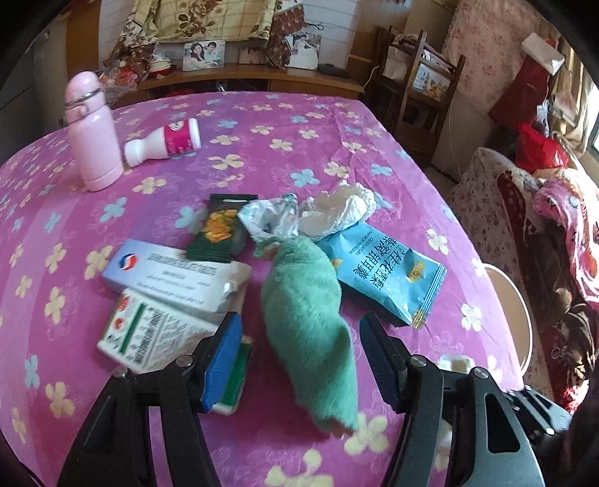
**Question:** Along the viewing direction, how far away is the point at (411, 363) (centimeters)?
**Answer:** 7.2

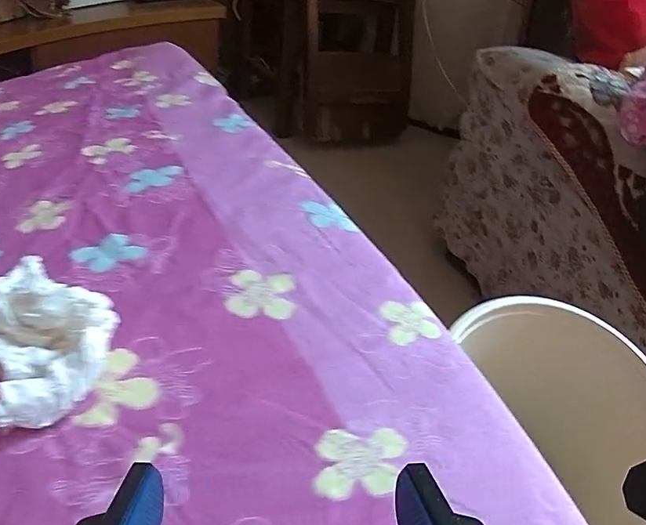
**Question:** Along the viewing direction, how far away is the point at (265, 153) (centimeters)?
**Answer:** 38.7

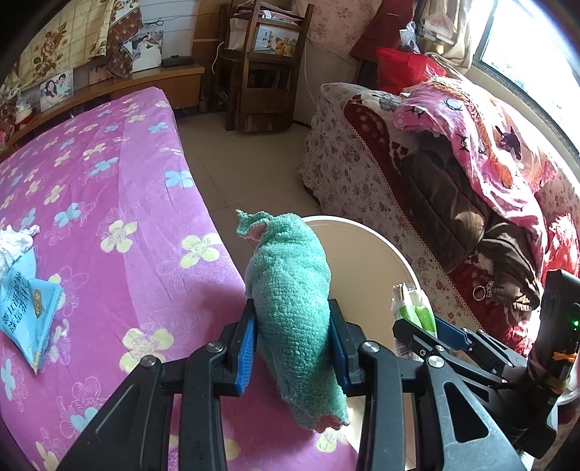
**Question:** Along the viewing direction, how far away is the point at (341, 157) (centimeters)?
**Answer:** 67.3

